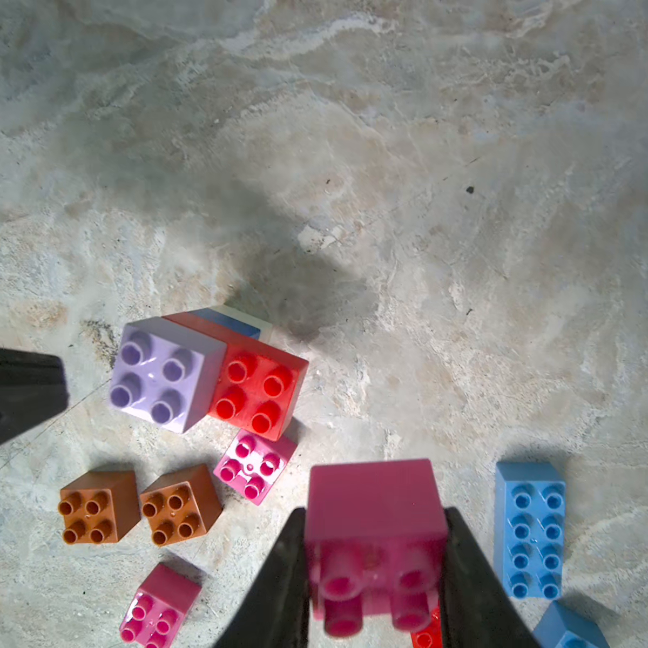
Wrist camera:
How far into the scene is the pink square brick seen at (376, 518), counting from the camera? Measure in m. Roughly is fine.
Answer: The pink square brick seen at (376, 518) sits about 0.08 m away.
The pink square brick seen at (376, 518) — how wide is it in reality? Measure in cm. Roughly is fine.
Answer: That'd be about 3 cm.
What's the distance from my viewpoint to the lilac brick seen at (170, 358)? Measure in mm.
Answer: Roughly 130 mm from the viewpoint.
